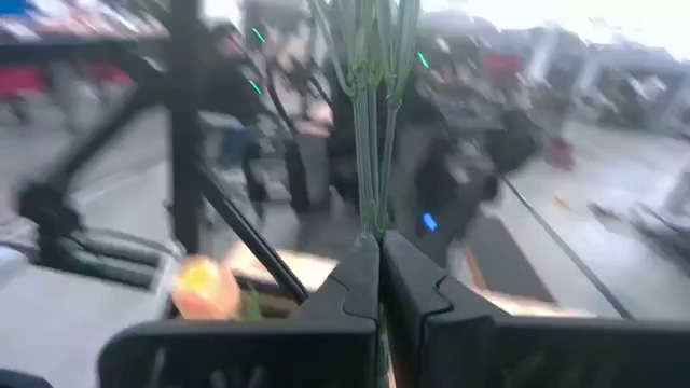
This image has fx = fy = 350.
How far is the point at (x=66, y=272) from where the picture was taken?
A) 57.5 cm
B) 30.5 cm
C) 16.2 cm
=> A) 57.5 cm
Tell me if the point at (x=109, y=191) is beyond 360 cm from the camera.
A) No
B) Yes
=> A) No
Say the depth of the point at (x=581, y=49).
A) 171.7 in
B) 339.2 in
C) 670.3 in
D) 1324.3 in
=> A) 171.7 in
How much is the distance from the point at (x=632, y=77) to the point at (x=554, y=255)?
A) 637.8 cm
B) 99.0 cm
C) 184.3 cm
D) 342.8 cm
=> D) 342.8 cm
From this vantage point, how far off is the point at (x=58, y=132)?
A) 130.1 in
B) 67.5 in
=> A) 130.1 in
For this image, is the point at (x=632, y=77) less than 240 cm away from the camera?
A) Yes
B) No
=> B) No
